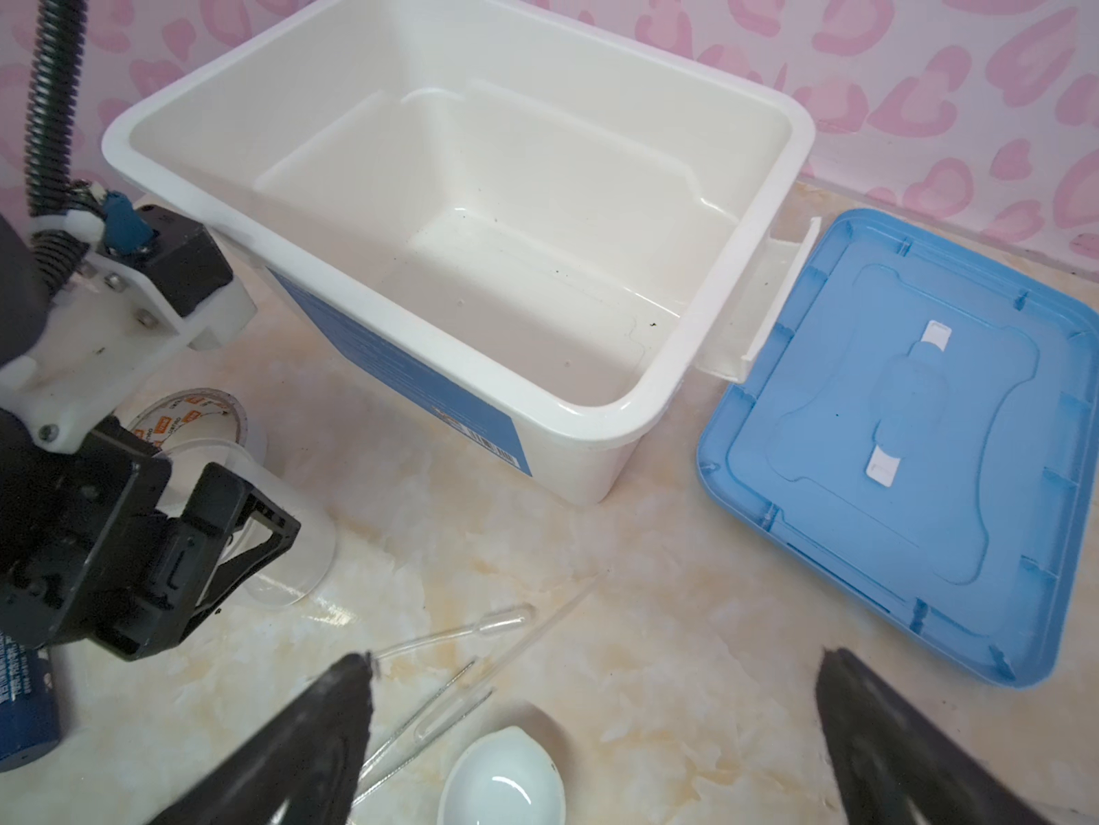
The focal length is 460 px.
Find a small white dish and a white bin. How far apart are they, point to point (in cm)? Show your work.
Small white dish: pixel (503, 783), depth: about 25.1 cm
White bin: pixel (503, 190), depth: about 40.8 cm
Offset across the image: about 37.3 cm
Depth offset = 40.8 - 25.1 = 15.7 cm
Distance = sqrt(offset across the image^2 + depth offset^2) = sqrt(37.3^2 + 15.7^2) = 40.5 cm
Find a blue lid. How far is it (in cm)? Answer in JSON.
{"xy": [902, 445], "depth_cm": 35.0}
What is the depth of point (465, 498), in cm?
33.4
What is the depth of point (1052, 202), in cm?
43.8
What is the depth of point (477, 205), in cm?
44.4
